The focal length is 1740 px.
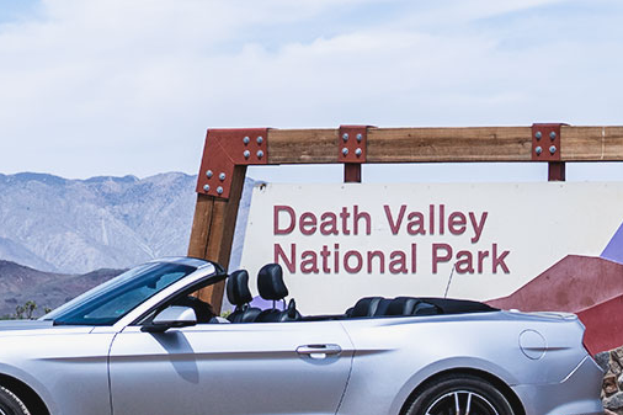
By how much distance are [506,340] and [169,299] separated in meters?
2.13

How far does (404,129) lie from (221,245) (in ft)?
6.06

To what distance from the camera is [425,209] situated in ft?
46.3

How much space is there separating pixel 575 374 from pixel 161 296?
2.69 meters

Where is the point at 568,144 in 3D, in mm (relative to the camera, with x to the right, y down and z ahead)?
(2047, -504, 13985)

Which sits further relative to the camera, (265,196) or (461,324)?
(265,196)

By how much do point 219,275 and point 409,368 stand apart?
4.25ft

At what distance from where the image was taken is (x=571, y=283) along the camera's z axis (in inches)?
545

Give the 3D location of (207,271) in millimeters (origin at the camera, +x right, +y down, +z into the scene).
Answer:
(-643, 396, 10737)

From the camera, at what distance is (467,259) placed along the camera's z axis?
1401cm

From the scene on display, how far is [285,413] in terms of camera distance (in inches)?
411

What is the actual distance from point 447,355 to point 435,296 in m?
3.16

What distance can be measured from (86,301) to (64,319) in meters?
0.32

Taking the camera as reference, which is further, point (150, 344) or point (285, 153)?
point (285, 153)

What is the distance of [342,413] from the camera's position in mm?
10536

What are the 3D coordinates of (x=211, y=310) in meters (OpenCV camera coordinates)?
(-0.62, 0.64, 10.77)

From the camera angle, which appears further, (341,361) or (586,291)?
(586,291)

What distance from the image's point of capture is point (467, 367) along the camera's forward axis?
10.8 metres

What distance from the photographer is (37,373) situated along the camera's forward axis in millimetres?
9938

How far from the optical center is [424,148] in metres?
14.2

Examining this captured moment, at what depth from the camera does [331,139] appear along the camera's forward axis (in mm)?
14424
